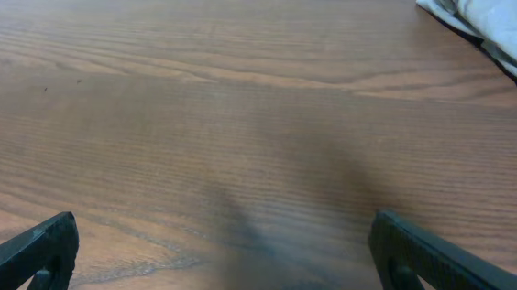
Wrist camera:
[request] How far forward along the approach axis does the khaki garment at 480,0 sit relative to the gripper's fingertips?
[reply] Along the gripper's pointing direction, the khaki garment at 480,0 lies ahead of the fingertips by 0.269 m.
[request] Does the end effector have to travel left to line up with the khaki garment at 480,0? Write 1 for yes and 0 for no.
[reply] 0
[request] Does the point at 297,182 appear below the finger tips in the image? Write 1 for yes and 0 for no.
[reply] 0.
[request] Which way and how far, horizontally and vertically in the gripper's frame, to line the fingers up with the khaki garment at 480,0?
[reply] Aligning the claw with the khaki garment at 480,0 in the gripper's frame takes 0.272 m to the right and 0.064 m up.
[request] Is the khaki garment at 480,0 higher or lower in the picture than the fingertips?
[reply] The khaki garment at 480,0 is higher in the picture.
